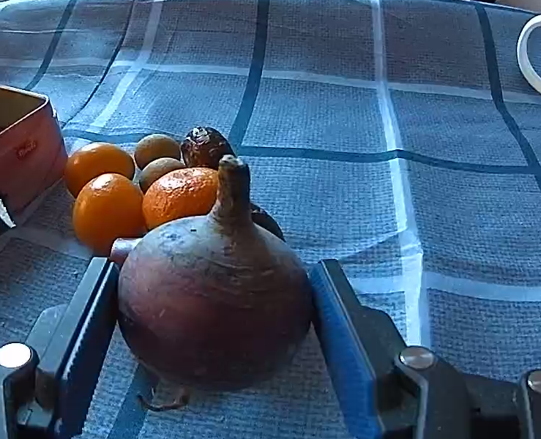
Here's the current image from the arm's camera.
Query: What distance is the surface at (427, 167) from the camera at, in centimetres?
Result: Approx. 26.4 cm.
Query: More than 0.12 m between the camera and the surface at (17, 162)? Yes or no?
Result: Yes.
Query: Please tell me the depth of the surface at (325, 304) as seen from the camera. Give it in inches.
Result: Approx. 4.2 in.
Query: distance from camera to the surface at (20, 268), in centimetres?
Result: Approx. 20.0 cm.
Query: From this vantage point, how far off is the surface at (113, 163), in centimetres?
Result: Approx. 23.3 cm.
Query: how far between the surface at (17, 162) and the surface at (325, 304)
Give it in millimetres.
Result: Approx. 204 mm.
